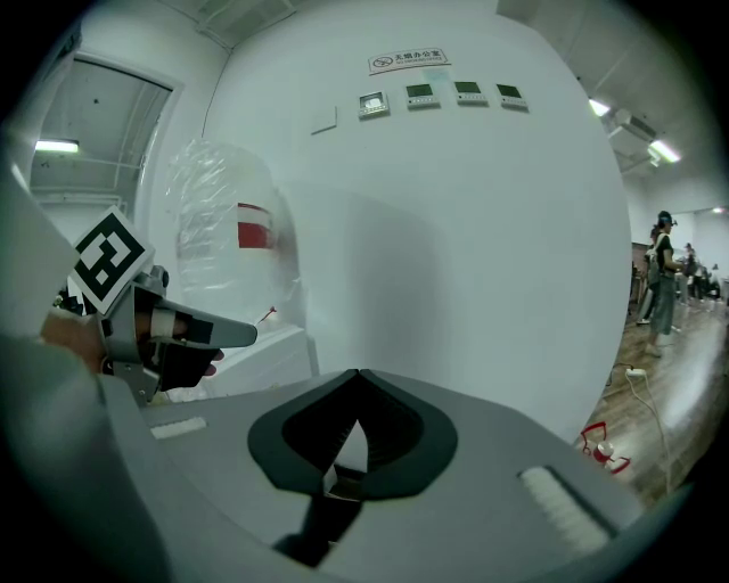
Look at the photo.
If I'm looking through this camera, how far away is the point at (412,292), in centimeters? Roughly 37.9 centimeters.
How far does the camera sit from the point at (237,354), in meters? Roughly 0.283 meters.
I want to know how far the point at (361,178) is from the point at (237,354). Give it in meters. Roughly 0.478 meters.
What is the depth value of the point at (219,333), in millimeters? Roughly 124 millimeters.
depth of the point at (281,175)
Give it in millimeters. Roughly 440 millimeters.
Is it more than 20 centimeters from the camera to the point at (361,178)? Yes.
